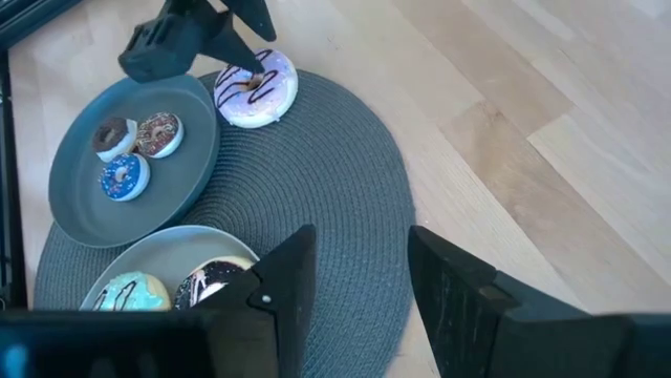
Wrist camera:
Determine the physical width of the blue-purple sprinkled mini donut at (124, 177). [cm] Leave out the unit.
4.9

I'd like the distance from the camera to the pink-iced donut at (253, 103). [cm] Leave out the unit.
30.6

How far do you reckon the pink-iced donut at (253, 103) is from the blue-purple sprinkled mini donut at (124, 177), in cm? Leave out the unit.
15.0

